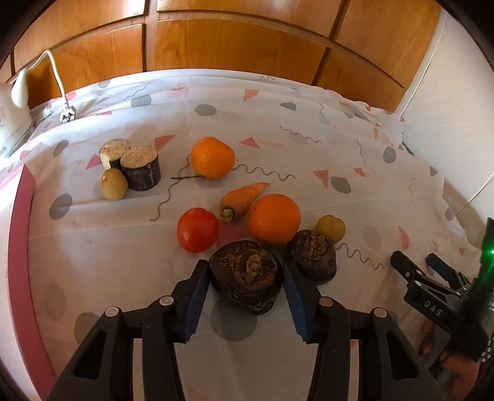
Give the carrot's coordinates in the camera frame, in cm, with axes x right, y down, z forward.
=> [-0.3, -1.3, 14.6]
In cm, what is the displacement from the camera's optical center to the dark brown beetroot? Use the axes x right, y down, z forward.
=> [0.1, 3.6, 10.0]
